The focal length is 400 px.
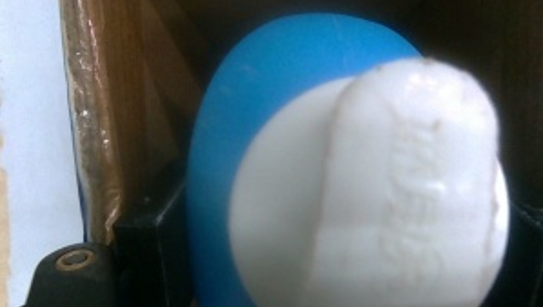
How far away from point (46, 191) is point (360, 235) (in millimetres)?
242

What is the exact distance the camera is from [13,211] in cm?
25.1

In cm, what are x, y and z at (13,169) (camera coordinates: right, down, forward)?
(-15.8, 1.0, 24.9)

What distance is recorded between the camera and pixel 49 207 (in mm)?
248

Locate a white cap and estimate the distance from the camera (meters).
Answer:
(360, 222), 0.059 meters

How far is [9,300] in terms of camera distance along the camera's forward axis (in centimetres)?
25.9

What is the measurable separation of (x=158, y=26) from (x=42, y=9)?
0.178m

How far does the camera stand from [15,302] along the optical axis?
25.5 cm

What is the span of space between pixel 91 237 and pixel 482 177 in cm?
6.6

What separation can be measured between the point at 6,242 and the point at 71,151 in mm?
78

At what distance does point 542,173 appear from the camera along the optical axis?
7.5 centimetres

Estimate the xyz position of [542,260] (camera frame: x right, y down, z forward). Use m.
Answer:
(0.045, 0.018, 0.063)

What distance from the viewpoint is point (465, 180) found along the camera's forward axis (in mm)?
58

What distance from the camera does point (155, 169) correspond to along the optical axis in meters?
0.089

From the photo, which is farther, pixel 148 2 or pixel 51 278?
pixel 148 2

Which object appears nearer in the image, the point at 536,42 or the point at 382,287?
the point at 382,287

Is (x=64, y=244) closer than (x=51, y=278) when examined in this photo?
No

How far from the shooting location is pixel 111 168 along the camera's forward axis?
0.073 m
